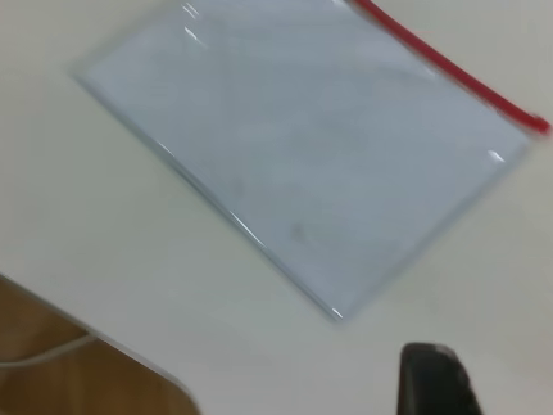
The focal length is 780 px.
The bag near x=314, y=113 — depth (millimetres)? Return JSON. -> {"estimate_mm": 624}
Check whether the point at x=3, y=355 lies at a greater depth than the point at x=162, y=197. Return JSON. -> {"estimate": true}
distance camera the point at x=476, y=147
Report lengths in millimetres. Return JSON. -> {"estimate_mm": 613}
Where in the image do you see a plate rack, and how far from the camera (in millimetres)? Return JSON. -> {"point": null, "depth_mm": null}
